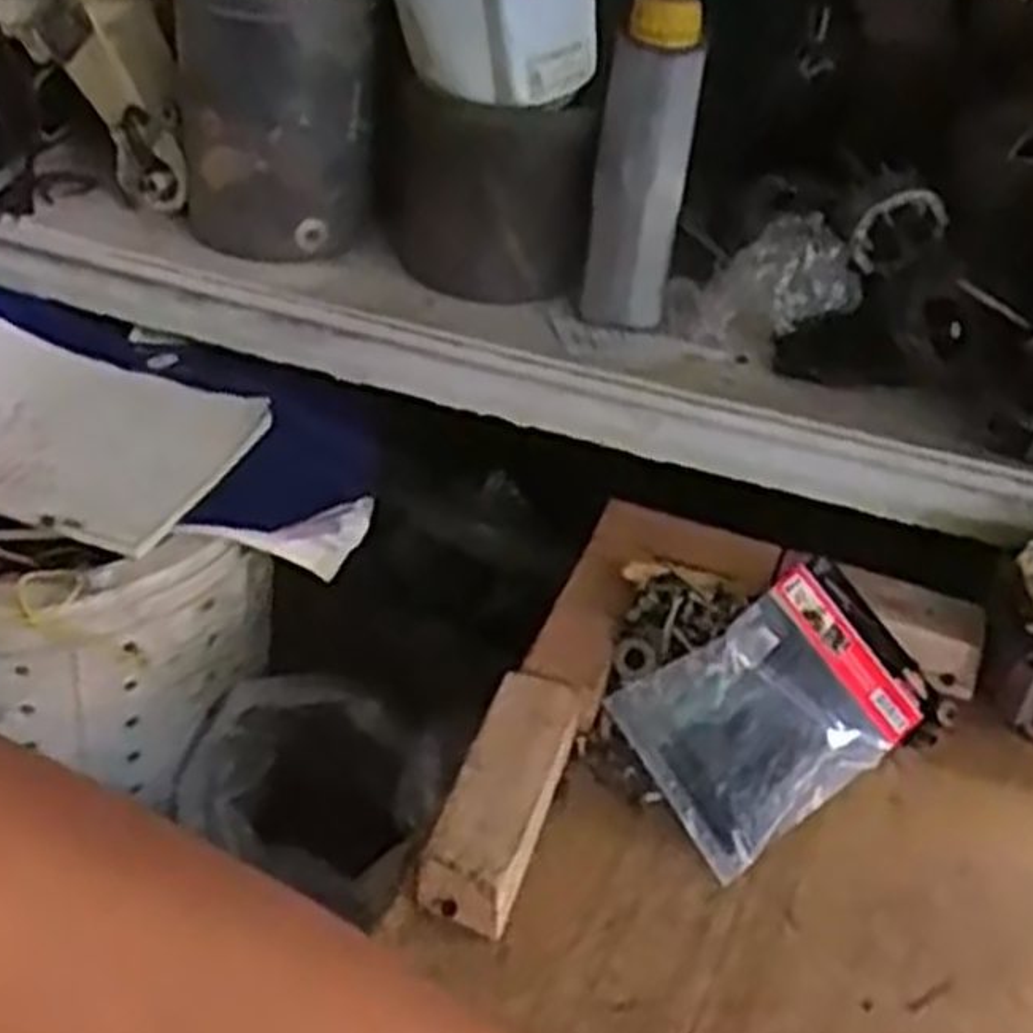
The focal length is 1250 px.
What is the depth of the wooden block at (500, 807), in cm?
58.4
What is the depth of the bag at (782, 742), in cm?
63.9
